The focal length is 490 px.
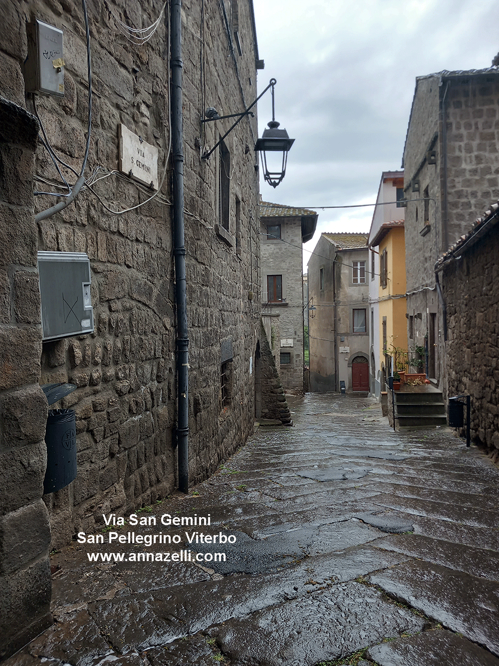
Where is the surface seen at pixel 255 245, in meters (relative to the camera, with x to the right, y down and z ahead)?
(0.12, -1.90, 10.71)

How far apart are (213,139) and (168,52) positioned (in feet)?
5.14

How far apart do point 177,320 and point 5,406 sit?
2596 millimetres

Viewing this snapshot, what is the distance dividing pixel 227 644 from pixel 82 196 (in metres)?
2.37

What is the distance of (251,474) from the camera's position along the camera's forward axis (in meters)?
5.23

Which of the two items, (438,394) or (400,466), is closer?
(400,466)

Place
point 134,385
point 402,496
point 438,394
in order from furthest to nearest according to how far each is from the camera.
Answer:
point 438,394
point 402,496
point 134,385

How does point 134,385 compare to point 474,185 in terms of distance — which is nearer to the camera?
point 134,385

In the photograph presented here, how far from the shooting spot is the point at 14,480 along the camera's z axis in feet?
5.84

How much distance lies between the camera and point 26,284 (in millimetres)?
1833

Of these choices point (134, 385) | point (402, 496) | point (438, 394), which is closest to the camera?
point (134, 385)

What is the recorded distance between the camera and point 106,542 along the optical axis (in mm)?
2877

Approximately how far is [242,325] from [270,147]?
2.98 meters

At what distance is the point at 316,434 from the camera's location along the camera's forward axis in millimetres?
9047

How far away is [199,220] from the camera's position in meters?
5.01

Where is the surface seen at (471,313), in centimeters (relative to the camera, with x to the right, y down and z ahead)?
(319, -28, 709)

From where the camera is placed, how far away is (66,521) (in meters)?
2.67

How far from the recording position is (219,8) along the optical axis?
6.20 meters

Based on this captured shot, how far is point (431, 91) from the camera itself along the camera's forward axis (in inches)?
419

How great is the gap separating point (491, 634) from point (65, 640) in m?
1.67

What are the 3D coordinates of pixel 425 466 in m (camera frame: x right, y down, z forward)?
(2.01, 1.52, 5.63)

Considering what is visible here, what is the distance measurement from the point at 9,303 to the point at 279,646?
1.62m

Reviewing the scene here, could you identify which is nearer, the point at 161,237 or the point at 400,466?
the point at 161,237
